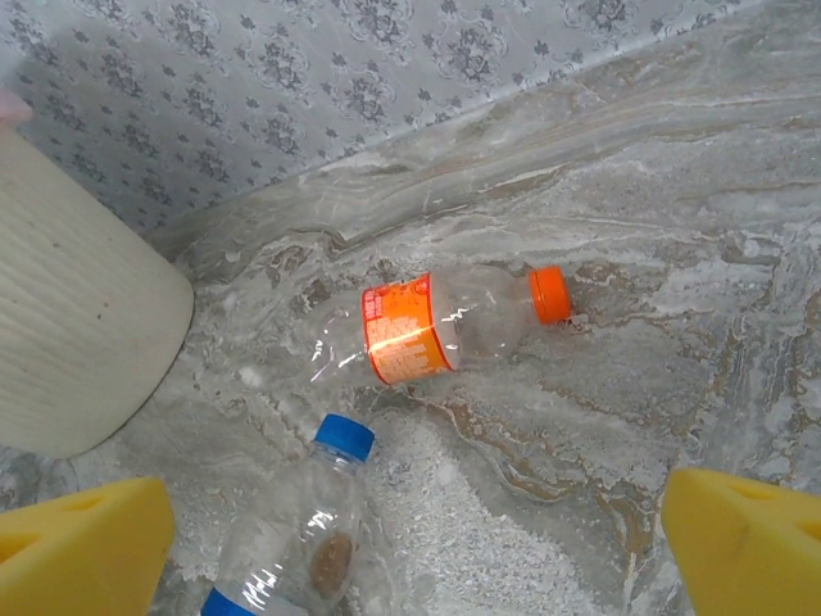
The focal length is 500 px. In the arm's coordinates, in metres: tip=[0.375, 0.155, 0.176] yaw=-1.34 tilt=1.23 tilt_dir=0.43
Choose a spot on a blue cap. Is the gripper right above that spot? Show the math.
Blue cap: at (340, 433)
Going straight down, the gripper lands: below the image
Error right in the image ≈ -0.105 m
Error up in the image ≈ 0.091 m
Image right, in the arm's axes = (cos(yaw), sin(yaw)) = (cos(-1.34), sin(-1.34)) = (0.229, -0.973)
Image up, in the arm's axes = (-sin(yaw), cos(yaw)) = (0.973, 0.229)
Move = error right × image right + error up × image up = -0.105 × (0.229, -0.973) + 0.091 × (0.973, 0.229) = (0.064, 0.123) m
Goal = tip + move = (0.375, 0.155) + (0.064, 0.123) = (0.439, 0.278) m
Length of the move = √(0.064² + 0.123²) = 0.139 m
Lined up (within 0.02 m)? 0.139 ≥ 0.02, so no
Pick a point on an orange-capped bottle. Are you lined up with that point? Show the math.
Orange-capped bottle: at (449, 320)
Going straight down, the gripper lands: below the image
Error right in the image ≈ -0.037 m
Error up in the image ≈ 0.138 m
Image right, in the arm's axes = (cos(yaw), sin(yaw)) = (cos(-1.34), sin(-1.34)) = (0.229, -0.973)
Image up, in the arm's axes = (-sin(yaw), cos(yaw)) = (0.973, 0.229)
Move = error right × image right + error up × image up = -0.037 × (0.229, -0.973) + 0.138 × (0.973, 0.229) = (0.126, 0.068) m
Goal = tip + move = (0.375, 0.155) + (0.126, 0.068) = (0.501, 0.223) m
Length of the move = √(0.126² + 0.068²) = 0.143 m
Lined up (within 0.02 m)? 0.143 ≥ 0.02, so no
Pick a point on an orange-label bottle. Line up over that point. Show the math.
Orange-label bottle: at (403, 345)
Going straight down, the gripper lands: below the image
Error right in the image ≈ -0.066 m
Error up in the image ≈ 0.132 m
Image right, in the arm's axes = (cos(yaw), sin(yaw)) = (cos(-1.34), sin(-1.34)) = (0.229, -0.973)
Image up, in the arm's axes = (-sin(yaw), cos(yaw)) = (0.973, 0.229)
Move = error right × image right + error up × image up = -0.066 × (0.229, -0.973) + 0.132 × (0.973, 0.229) = (0.113, 0.094) m
Goal = tip + move = (0.375, 0.155) + (0.113, 0.094) = (0.488, 0.249) m
Length of the move = √(0.113² + 0.094²) = 0.147 m
Lined up already (within 0.02 m)? 0.147 ≥ 0.02, so no
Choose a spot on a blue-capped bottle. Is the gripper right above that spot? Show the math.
Blue-capped bottle: at (289, 551)
Going straight down, the gripper lands: below the image
Error right in the image ≈ -0.137 m
Error up in the image ≈ 0.039 m
Image right, in the arm's axes = (cos(yaw), sin(yaw)) = (cos(-1.34), sin(-1.34)) = (0.229, -0.973)
Image up, in the arm's axes = (-sin(yaw), cos(yaw)) = (0.973, 0.229)
Move = error right × image right + error up × image up = -0.137 × (0.229, -0.973) + 0.039 × (0.973, 0.229) = (0.007, 0.142) m
Goal = tip + move = (0.375, 0.155) + (0.007, 0.142) = (0.382, 0.297) m
Length of the move = √(0.007² + 0.142²) = 0.142 m
Lined up (within 0.02 m)? 0.142 ≥ 0.02, so no
